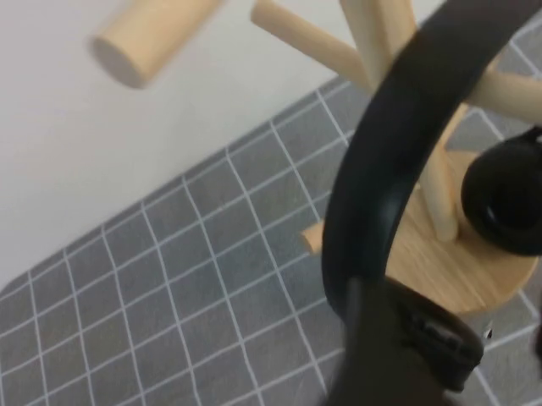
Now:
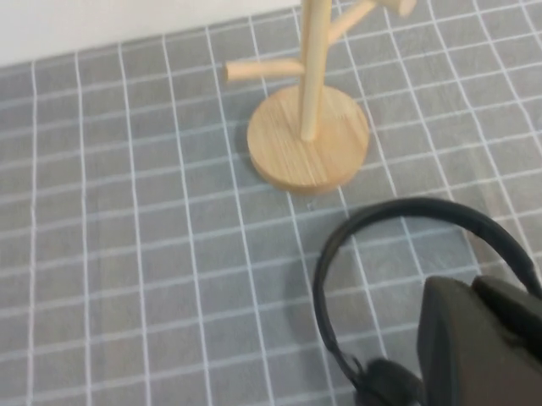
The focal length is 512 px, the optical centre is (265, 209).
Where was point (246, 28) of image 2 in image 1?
[318, 106]
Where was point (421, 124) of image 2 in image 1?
out of view
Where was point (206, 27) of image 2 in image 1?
[270, 123]
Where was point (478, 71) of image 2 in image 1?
out of view
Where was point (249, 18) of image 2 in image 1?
[317, 93]
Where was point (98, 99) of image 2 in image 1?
[178, 251]
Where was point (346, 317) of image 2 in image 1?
out of view
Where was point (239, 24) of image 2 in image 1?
[307, 105]
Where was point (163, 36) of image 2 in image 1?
[226, 152]
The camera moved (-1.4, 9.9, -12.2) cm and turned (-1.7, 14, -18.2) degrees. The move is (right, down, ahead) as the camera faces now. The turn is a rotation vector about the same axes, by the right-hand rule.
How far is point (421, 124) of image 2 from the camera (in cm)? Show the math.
Same point in image 1: out of view, so can't triangulate
Estimated depth ~ 51.2 cm
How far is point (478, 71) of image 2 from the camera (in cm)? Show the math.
Same point in image 1: out of view, so can't triangulate
Estimated depth ~ 53.4 cm
